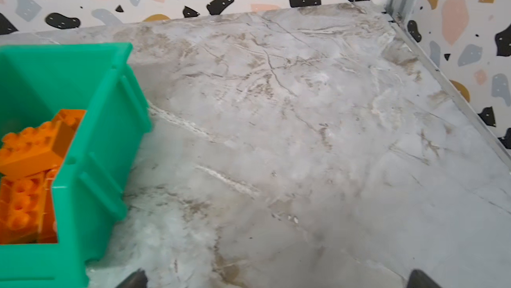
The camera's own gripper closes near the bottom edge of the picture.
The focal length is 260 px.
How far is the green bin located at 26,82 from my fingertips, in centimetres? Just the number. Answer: 30.0
